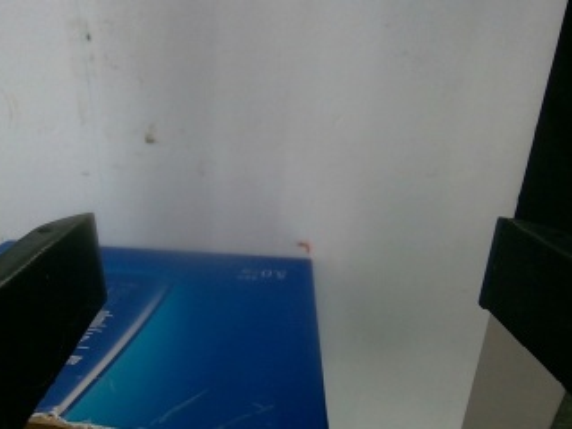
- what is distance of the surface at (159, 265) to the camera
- Around 27.0 cm.
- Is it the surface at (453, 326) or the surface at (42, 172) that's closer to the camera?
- The surface at (42, 172).
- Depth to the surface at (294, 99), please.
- Around 25.7 cm.
